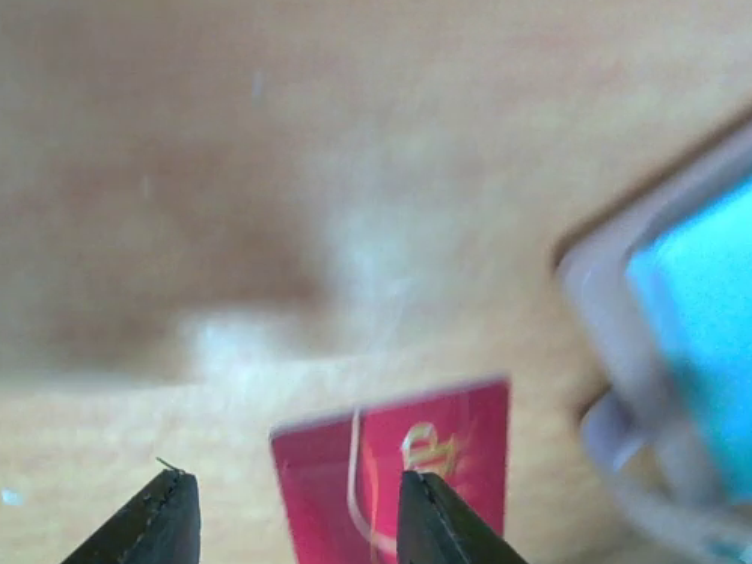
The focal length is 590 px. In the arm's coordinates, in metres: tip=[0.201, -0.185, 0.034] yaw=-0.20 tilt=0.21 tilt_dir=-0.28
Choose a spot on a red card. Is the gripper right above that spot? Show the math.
Red card: pixel (341, 465)
Spot straight below the gripper: (271, 403)
Error right in the picture ≈ 0.015 m
Error up in the picture ≈ -0.019 m
Picture right, in the arm's axes = (cos(yaw), sin(yaw)) = (cos(-0.20), sin(-0.20)) = (0.980, -0.199)
Picture up, in the arm's axes = (-sin(yaw), cos(yaw)) = (0.199, 0.980)
Move = error right × picture right + error up × picture up = 0.015 × (0.980, -0.199) + (-0.019) × (0.199, 0.980) = (0.011, -0.022) m
Target = tip + move = (0.201, -0.185) + (0.011, -0.022) = (0.212, -0.207) m
Distance to move = √(0.011² + (-0.022)²) = 0.025 m
Lined up (within 0.02 m)? 0.025 ≥ 0.02, so no
